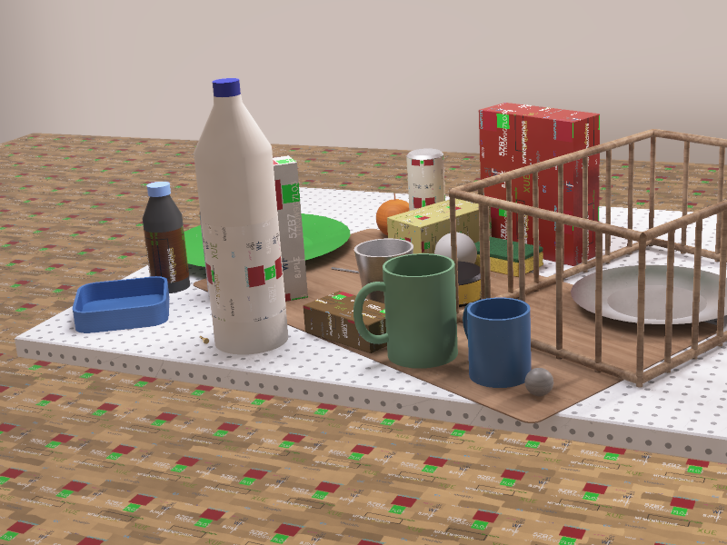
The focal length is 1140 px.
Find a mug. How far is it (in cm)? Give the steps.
Location: (498, 341)
Endpoints: (496, 298), (497, 387)
Span in the image = √((497 − 496)² + (387 − 298)²) = 89 px
True span ≈ 10.0 cm
Depth = focal length × true span / span in the image = 1140 × 10.0 / 89 = 128.1 cm
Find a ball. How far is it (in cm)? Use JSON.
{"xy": [539, 381], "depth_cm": 115.6}
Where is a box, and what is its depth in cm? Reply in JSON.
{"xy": [532, 143], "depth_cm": 154.0}
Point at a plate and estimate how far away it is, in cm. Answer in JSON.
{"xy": [626, 294], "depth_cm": 141.9}
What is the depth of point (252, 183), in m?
1.266
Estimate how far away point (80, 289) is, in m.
1.497
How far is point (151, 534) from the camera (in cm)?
272.4
